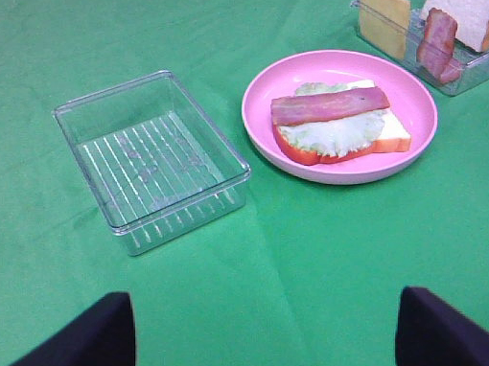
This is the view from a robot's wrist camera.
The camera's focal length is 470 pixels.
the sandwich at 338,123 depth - 19.8 in
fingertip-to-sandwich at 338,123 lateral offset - 3.4 in to the right
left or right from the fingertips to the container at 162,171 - left
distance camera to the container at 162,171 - 19.7 in
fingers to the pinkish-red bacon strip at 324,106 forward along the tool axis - 16.5 in
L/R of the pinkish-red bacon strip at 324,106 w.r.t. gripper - right
